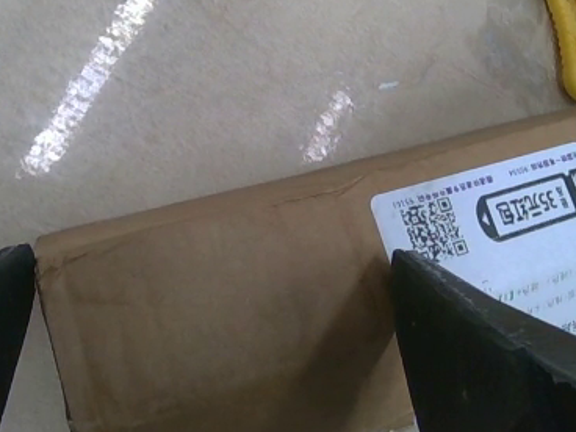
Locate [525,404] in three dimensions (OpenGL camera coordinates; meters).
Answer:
(0.031, -0.024, -0.084)

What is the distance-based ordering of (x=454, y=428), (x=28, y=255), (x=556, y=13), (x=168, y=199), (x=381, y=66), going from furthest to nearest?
(x=556, y=13) > (x=381, y=66) > (x=168, y=199) > (x=28, y=255) > (x=454, y=428)

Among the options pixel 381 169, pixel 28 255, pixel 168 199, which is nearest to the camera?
pixel 28 255

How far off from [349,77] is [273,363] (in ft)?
0.446

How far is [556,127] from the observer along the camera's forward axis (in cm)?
18.6

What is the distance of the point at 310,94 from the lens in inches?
9.34

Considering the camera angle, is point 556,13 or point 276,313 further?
point 556,13

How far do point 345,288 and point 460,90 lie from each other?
14.7 centimetres

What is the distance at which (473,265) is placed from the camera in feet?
0.546

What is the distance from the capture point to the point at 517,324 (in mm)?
100

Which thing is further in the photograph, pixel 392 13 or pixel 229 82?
pixel 392 13

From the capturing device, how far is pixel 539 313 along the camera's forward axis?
0.581 feet

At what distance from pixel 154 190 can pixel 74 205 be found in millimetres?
28

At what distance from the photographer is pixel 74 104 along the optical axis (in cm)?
20.2

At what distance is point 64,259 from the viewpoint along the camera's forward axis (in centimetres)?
13.3

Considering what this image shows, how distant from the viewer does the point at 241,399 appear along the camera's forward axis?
14.3 cm

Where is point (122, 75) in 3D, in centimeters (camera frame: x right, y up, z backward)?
(-5.8, 4.9, -20.8)

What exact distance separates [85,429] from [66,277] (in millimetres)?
32

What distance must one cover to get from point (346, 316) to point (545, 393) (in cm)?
7.6

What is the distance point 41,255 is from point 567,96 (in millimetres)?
251

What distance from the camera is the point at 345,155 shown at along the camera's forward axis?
0.243 m

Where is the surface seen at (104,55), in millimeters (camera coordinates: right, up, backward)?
(-64, 56, -205)

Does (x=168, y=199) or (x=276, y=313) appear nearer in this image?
(x=276, y=313)
